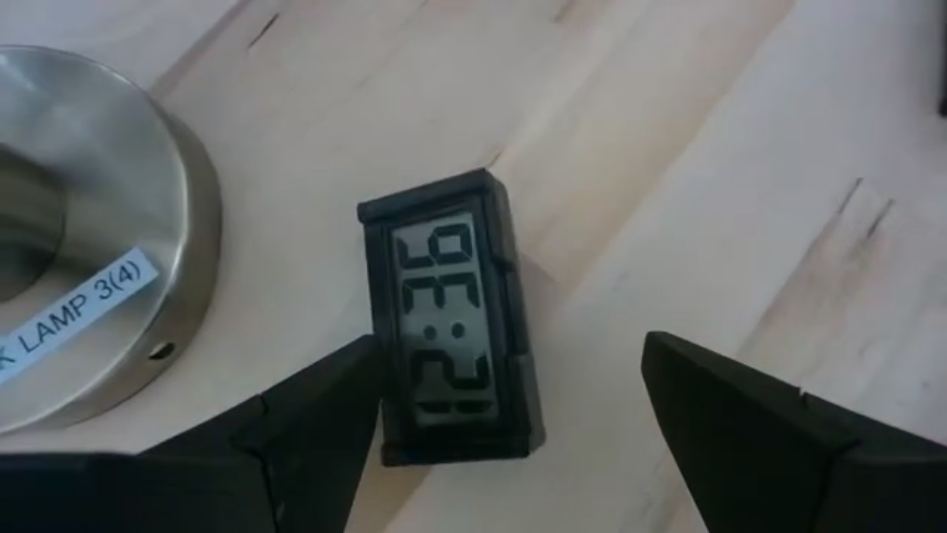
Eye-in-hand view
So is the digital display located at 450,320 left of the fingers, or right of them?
Left
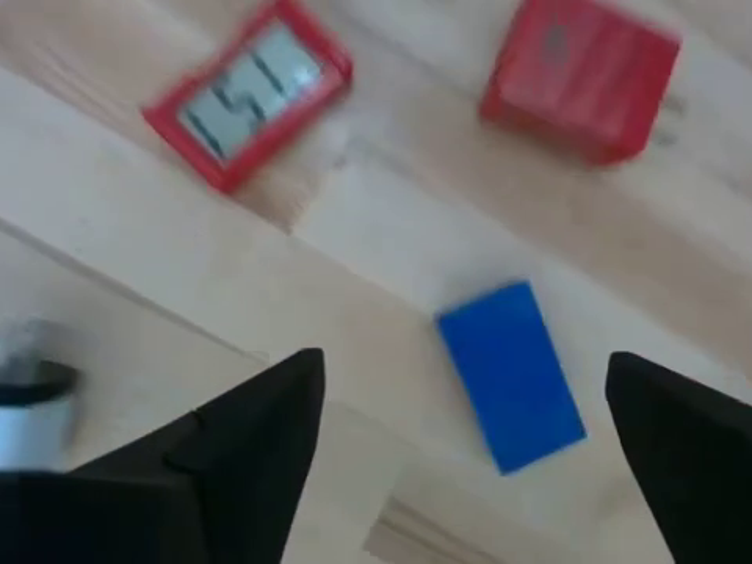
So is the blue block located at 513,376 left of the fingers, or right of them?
Right
